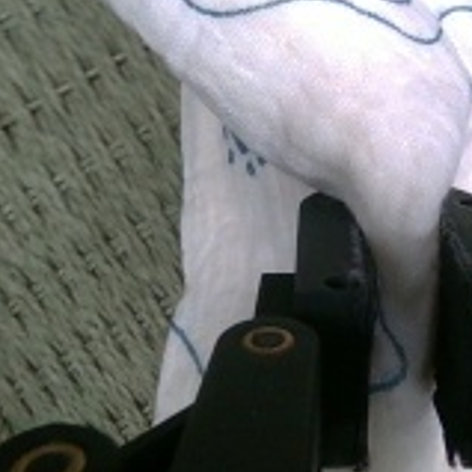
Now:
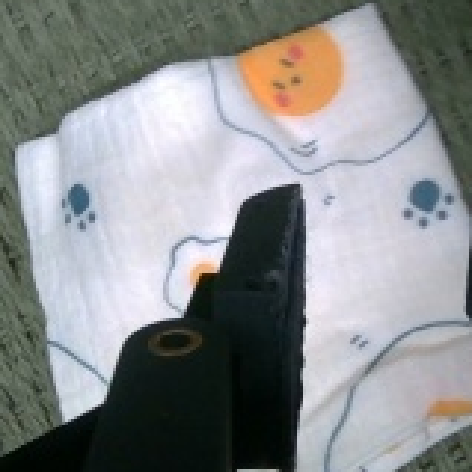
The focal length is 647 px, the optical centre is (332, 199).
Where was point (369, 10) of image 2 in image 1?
out of view
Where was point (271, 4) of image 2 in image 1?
out of view
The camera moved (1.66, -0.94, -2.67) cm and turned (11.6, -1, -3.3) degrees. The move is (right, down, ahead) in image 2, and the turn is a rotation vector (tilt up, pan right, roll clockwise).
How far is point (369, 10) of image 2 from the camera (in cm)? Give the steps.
In image 1: out of view, so can't triangulate
Depth by eye: about 22.3 cm
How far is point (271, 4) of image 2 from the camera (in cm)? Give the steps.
In image 1: out of view, so can't triangulate
Depth by eye: about 23.2 cm
